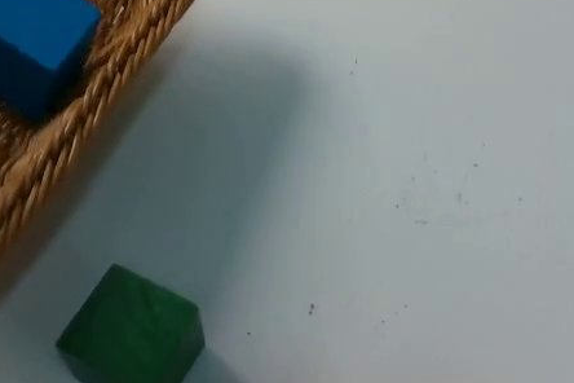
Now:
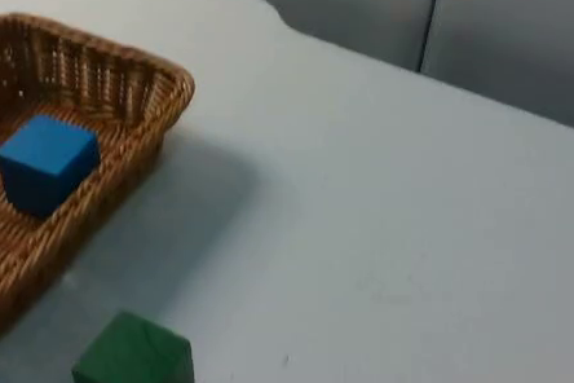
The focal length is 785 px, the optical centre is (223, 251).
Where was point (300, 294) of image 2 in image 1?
[327, 225]
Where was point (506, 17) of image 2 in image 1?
out of view
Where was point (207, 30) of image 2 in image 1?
out of view
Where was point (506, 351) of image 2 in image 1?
[573, 294]
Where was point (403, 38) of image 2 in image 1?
out of view
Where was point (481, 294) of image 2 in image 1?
[545, 221]
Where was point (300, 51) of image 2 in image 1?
out of view
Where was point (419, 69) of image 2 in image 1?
out of view
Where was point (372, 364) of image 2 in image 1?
[414, 314]
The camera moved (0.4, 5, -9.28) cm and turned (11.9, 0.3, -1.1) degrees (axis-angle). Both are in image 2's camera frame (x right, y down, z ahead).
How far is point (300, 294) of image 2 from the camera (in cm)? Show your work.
In image 1: (327, 225)
Lens distortion: small
Without the rotation = (327, 225) rotated by (-11.9, -0.3, 1.1) degrees = (323, 391)
Parallax in y = 391 - 294 = 97 px
Pixels from centre = 391 - 251 = 140 px
Depth = (focal length * move down - pixels from centre * move ahead) / parallax = (785 * 5 - 140 * (-9.28)) / 97 = (3925 - (-1299.2)) / 97 = 5224.2 / 97 = 53.9 cm
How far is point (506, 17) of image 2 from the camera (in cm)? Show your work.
In image 1: out of view, so can't triangulate
Depth by eye ~ 68.8 cm
